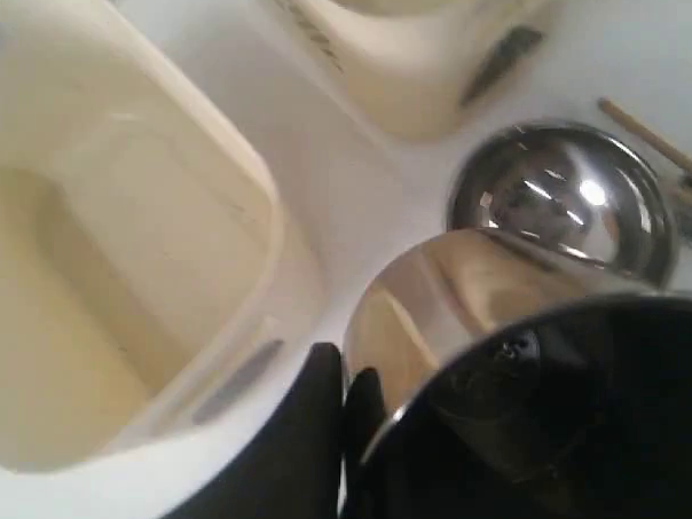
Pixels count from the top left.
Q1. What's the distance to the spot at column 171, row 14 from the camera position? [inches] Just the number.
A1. 17.6

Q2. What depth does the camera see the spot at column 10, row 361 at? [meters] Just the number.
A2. 0.294

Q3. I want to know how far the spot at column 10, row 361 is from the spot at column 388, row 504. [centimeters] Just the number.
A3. 29.0

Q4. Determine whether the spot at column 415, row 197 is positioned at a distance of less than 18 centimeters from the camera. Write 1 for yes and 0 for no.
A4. 0

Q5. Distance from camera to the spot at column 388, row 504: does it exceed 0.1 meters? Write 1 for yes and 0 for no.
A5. 0

